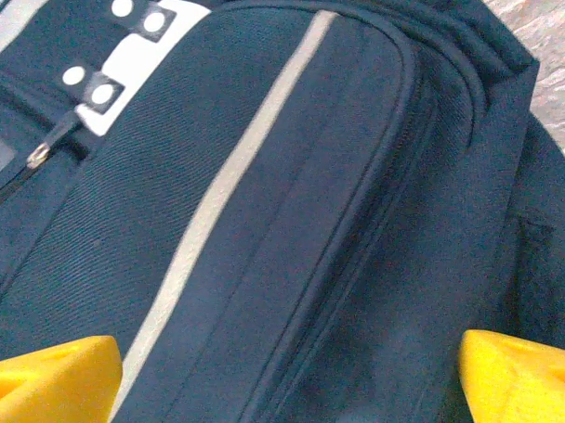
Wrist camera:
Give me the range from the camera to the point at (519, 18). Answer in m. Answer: 0.184
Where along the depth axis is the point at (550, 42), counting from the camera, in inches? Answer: 6.9
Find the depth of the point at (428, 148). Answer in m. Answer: 0.126
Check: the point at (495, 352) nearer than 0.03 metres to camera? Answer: no
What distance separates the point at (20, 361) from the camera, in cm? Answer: 7.7
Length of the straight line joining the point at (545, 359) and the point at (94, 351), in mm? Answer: 98
